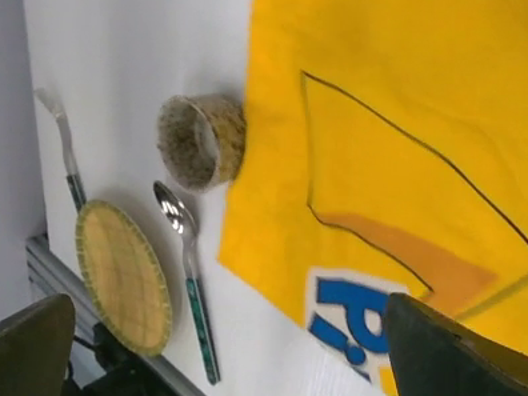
Query: How far must I translate sideways so my jaws align with the yellow cloth seen at (459, 72)?
Result: right by 11.3 centimetres
Query: need to line the fingers up with the spoon seen at (180, 219), which way, left or right?
Result: left
Query: Please estimate how far the yellow cloth seen at (459, 72) lies ahead of the gripper tips along its pointing axis.
Result: 14.4 centimetres
